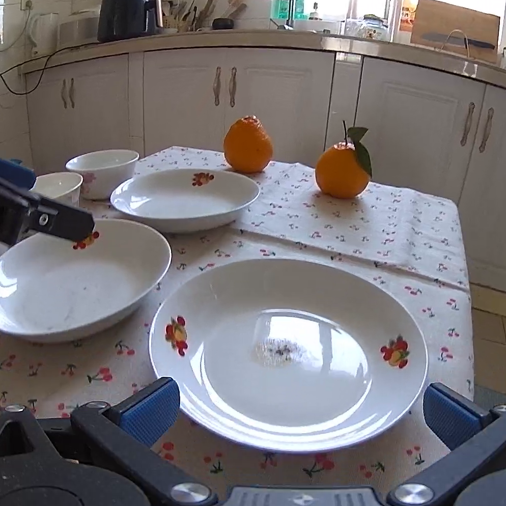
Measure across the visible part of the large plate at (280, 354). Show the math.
Physical size: about 17.5 cm
Opposite edges: (149, 341), (426, 370)
Apparent size = sqrt((426 - 149)^2 + (370 - 341)^2) = 279 px
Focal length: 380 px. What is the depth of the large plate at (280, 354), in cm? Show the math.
Distance = focal length * physical size / apparent size = 380 * 17.5 / 279 = 23.8 cm
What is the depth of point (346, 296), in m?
0.30
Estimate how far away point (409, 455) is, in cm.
20.9
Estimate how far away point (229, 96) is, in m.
1.17
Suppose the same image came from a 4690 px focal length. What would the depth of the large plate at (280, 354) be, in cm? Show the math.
Distance = focal length * physical size / apparent size = 4690 * 17.5 / 279 = 294.2 cm
